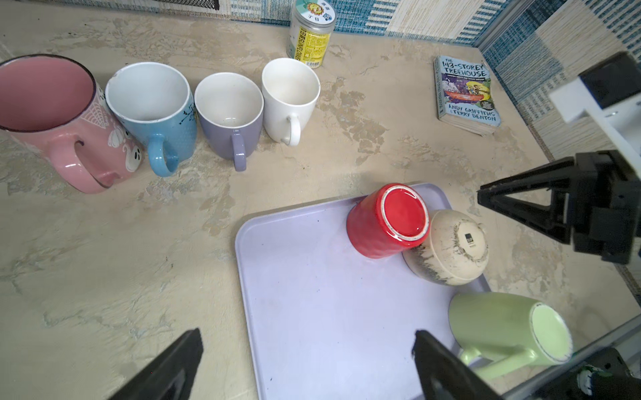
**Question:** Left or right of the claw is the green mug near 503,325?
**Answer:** For the green mug near 503,325, it's right.

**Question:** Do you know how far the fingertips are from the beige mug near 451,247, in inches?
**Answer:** Roughly 10.6 inches.

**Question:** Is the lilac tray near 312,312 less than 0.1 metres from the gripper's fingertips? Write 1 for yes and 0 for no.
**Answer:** 0

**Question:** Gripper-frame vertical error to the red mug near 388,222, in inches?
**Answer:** The up/down move of the end effector in its own frame that lines it up with the red mug near 388,222 is 2.7 inches down.

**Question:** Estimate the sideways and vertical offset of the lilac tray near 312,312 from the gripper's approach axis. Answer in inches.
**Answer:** Move the gripper 0.4 inches right and 7.0 inches down.

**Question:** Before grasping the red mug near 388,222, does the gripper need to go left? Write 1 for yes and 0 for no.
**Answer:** 0

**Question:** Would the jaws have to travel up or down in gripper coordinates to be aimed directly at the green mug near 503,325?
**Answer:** In the gripper frame, pointing straight at the green mug near 503,325 requires the gripper to move down.

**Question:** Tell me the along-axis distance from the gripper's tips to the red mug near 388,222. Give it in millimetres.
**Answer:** 172 millimetres ahead.

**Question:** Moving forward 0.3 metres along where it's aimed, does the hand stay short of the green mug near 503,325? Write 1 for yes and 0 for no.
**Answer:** 0

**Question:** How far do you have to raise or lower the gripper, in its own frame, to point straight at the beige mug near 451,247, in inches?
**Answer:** The up/down move of the end effector in its own frame that lines it up with the beige mug near 451,247 is 3.9 inches down.

